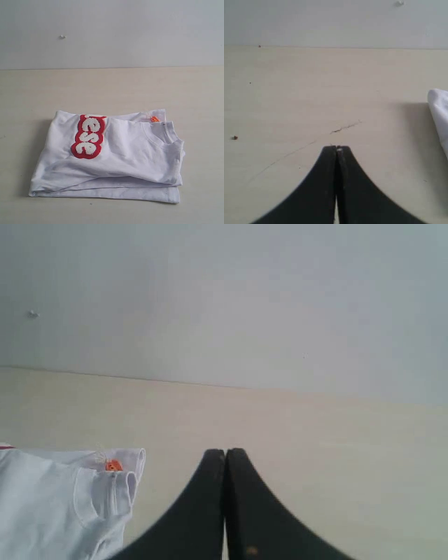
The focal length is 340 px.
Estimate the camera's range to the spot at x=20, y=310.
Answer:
roughly 740 millimeters
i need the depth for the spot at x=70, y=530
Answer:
roughly 376 millimeters
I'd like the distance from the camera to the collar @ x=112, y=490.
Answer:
roughly 409 millimeters
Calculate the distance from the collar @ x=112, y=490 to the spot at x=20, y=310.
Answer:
roughly 525 millimeters
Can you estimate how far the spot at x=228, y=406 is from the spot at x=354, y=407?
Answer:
roughly 247 millimeters
